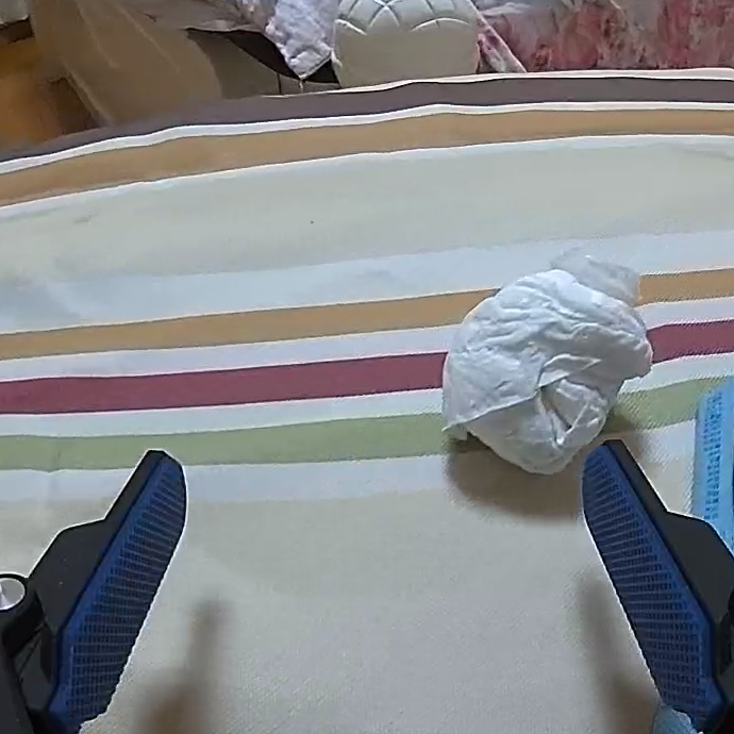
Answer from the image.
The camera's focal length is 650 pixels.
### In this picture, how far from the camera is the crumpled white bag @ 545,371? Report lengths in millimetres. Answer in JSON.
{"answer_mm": 131}

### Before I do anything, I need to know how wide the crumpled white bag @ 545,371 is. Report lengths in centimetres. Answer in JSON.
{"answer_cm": 5.0}

